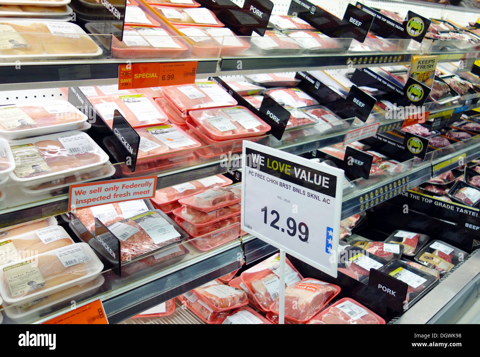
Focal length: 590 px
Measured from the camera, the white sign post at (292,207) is 1.34 m away.
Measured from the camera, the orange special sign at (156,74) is 1.33 m away.
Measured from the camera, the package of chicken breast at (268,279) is 1.88 m away.
